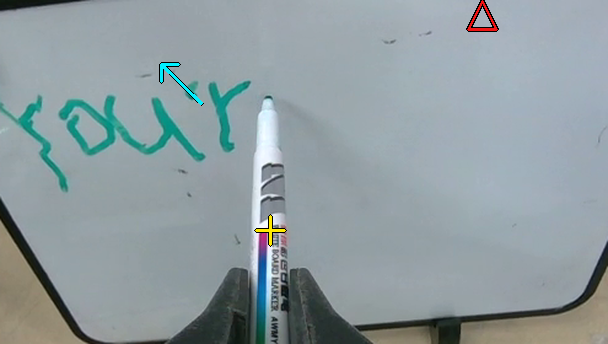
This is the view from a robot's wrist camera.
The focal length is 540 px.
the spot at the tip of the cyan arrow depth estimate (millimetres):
202
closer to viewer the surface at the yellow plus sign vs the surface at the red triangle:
surface at the yellow plus sign
